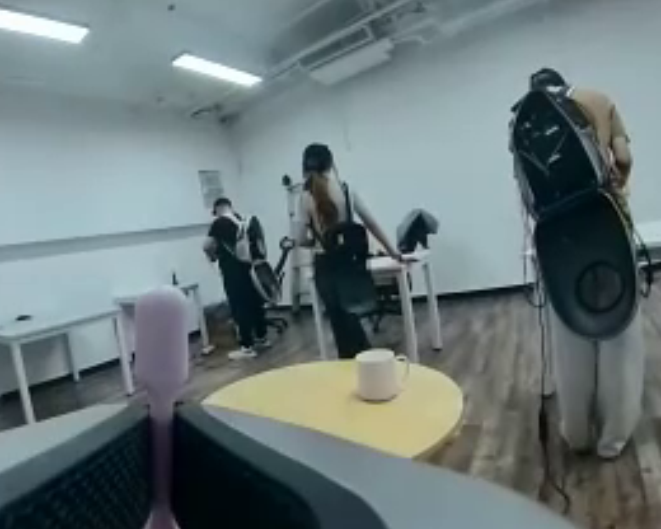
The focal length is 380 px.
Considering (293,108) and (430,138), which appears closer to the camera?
(430,138)

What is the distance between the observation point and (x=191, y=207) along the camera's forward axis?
454.4cm

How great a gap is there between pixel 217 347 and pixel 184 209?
1.772 metres

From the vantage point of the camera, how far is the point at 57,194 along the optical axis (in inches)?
118.16

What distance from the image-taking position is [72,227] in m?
3.137

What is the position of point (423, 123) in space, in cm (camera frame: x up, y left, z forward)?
(147.4, -105.3, 421.7)

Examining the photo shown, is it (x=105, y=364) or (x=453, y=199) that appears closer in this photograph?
(x=105, y=364)

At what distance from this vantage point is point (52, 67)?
107.90 inches

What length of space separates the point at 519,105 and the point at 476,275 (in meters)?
3.034

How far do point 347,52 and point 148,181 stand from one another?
8.556ft

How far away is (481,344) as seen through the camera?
2975 millimetres

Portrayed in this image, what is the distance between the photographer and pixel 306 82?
15.433 ft

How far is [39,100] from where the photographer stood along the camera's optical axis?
9.272 ft

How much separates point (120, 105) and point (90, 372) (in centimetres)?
302.6

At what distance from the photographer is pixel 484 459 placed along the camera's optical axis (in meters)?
1.641

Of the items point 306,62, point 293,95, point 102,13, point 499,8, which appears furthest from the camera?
point 293,95

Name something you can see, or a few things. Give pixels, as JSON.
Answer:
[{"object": "toothbrush", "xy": [161, 512]}]

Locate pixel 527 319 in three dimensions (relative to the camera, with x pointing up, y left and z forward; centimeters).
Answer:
(-44.7, -162.0, 329.2)
